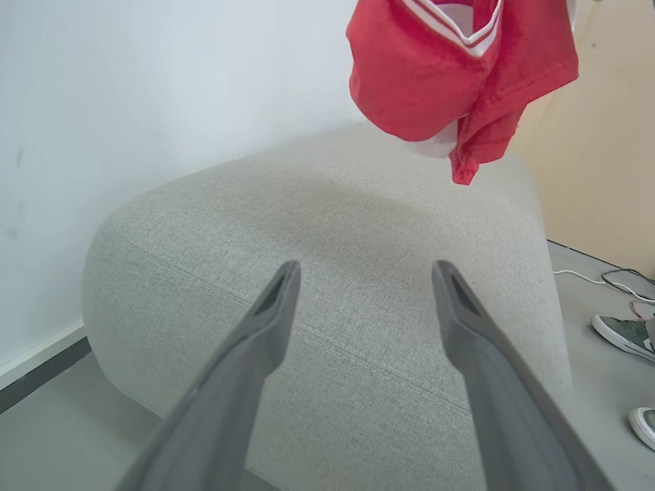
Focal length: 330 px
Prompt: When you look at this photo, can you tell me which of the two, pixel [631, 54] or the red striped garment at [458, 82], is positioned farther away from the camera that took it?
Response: pixel [631, 54]

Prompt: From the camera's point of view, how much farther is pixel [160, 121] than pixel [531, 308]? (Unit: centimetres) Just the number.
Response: 19.5

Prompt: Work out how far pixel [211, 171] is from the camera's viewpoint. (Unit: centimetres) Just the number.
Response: 46.0

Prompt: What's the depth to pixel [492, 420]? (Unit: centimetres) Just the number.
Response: 7.6

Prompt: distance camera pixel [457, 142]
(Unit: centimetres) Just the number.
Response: 28.8

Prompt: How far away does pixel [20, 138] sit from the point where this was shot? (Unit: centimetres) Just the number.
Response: 38.6

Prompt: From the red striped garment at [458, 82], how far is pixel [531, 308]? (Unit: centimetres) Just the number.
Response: 25.2

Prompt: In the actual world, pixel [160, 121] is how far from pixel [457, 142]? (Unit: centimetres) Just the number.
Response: 45.2

